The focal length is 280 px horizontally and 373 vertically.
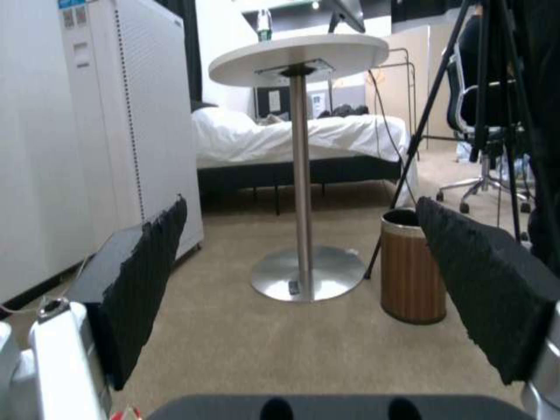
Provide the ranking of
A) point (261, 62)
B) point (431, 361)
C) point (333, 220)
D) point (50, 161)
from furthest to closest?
point (333, 220)
point (50, 161)
point (261, 62)
point (431, 361)

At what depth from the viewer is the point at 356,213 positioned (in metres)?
2.165

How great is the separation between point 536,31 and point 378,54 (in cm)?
45.9

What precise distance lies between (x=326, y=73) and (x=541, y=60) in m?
0.746

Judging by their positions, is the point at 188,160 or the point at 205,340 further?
the point at 188,160

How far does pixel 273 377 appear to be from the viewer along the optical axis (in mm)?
814

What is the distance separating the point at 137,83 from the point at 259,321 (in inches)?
36.94

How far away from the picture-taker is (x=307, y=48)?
0.946 m

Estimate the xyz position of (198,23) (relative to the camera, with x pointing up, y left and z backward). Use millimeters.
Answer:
(1700, 991, -3395)

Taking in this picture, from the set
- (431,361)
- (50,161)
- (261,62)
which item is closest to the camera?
(431,361)

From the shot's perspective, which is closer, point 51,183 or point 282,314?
point 282,314

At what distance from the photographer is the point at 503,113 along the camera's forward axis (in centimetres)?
100.3

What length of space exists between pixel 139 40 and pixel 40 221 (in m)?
0.838

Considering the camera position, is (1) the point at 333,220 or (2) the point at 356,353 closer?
(2) the point at 356,353

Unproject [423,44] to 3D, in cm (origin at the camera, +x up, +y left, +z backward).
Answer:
(223.9, -256.3, -502.1)

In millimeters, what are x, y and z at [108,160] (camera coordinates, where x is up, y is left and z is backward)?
(167, 758, -1240)

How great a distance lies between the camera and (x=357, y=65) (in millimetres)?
1225

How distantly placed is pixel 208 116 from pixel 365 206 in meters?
1.439

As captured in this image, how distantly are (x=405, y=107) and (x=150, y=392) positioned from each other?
5307mm

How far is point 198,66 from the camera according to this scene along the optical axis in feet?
10.655

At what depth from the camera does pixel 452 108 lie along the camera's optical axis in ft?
6.943

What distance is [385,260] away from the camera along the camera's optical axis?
3.317ft

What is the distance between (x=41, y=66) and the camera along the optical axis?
141.6 centimetres
